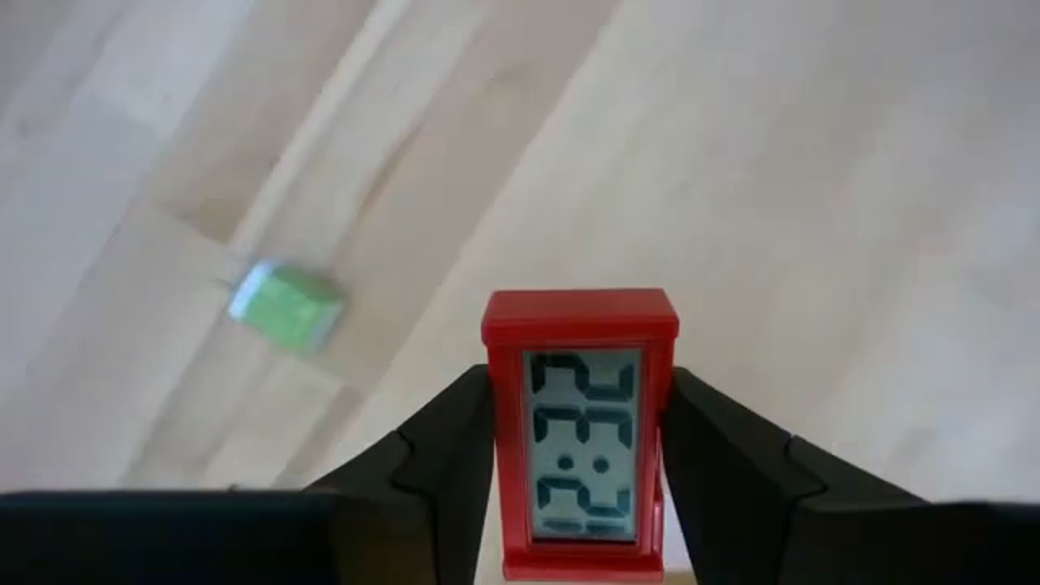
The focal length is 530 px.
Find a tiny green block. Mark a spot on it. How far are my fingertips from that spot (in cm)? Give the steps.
Where the fingertips would meet: at (573, 390), depth ≈ 11.0 cm
Tiny green block: at (286, 306), depth ≈ 21.5 cm
Forward = object depth − fingertip depth = 21.5 − 11.0 = 10.5 cm
Right of the fingertips ≈ -10.8 cm
Down from the fingertips ≈ -1.6 cm
Straight-line distance = √(forward² + right² + down²) = √(10.5² + (-10.8)² + (-1.6)²) = 15.1 cm
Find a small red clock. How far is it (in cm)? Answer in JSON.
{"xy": [579, 437], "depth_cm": 9.7}
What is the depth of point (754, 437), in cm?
7.4
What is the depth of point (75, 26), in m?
0.236
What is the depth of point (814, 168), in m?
0.247
